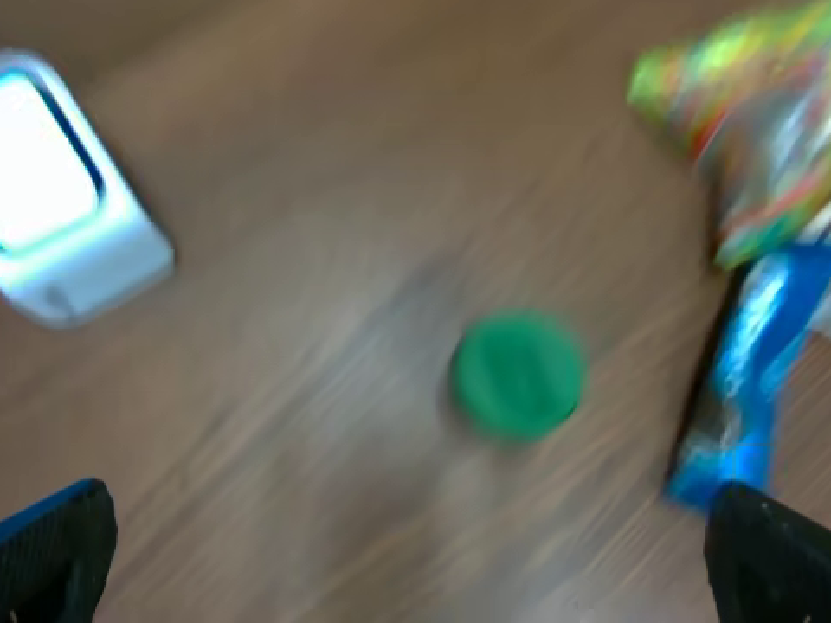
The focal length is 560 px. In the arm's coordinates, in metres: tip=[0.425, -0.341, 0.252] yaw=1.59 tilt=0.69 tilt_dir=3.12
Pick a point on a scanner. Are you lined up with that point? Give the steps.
Scanner: pixel (19, 173)
Where the gripper would land if it went straight down: (384, 465)
Gap right in the picture ≈ -0.203 m
Gap up in the picture ≈ 0.156 m
Picture right, in the arm's axes = (cos(yaw), sin(yaw)) = (cos(1.59), sin(1.59)) = (-0.019, 1.000)
Picture up, in the arm's axes = (-sin(yaw), cos(yaw)) = (-1.000, -0.019)
Move = gap right · picture right + gap up · picture up = -0.203 · (-0.019, 1.000) + 0.156 · (-1.000, -0.019) = (-0.152, -0.206) m
Target = tip + move = (0.425, -0.341) + (-0.152, -0.206) = (0.273, -0.547) m
Length of the move = √((-0.152)² + (-0.206)²) = 0.256 m
Lined up (within 0.02 m)? 0.256 ≥ 0.02, so no
